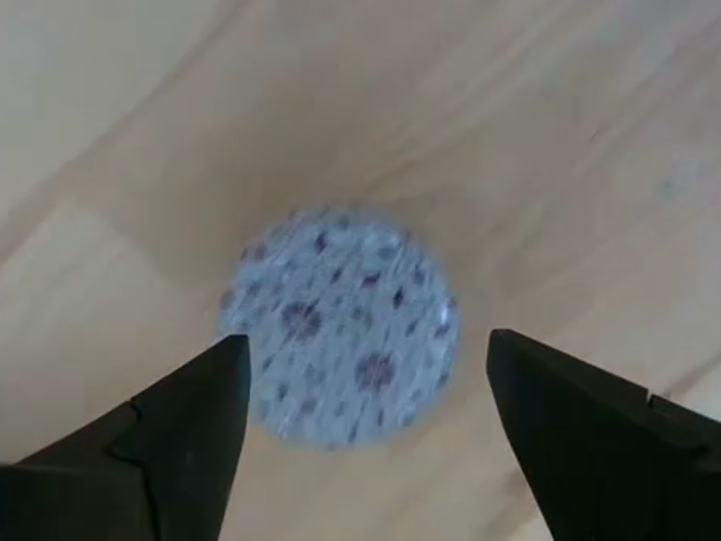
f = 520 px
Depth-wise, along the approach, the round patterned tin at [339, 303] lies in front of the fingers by two centimetres.
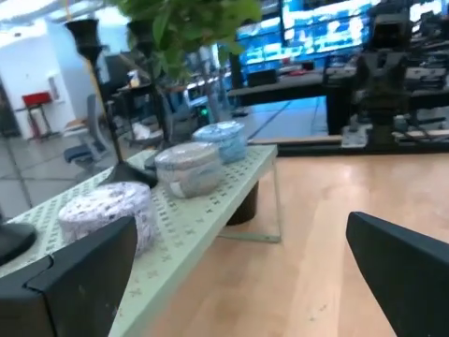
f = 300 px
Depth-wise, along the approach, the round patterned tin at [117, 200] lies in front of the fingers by eight centimetres.
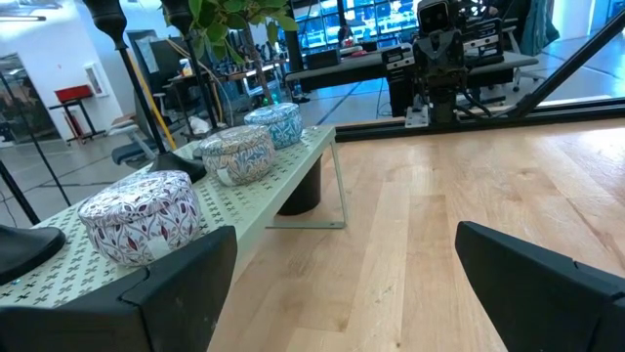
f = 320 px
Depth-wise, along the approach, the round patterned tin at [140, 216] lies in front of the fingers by five centimetres.
